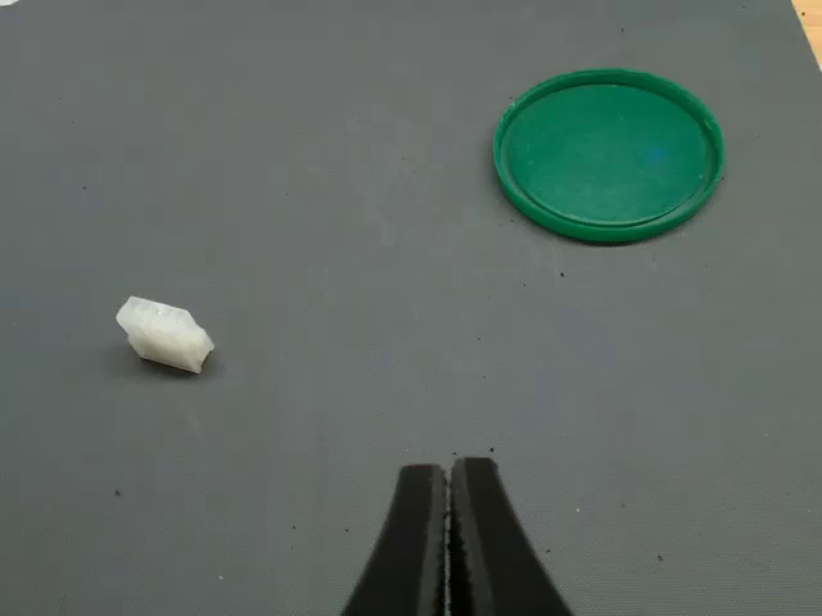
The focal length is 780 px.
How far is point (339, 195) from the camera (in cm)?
32.0
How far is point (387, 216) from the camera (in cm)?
31.0
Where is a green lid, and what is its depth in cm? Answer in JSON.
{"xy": [609, 154], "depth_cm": 31.1}
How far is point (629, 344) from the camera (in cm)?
26.4
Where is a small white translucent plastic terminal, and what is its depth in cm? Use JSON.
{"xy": [163, 333], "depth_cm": 26.4}
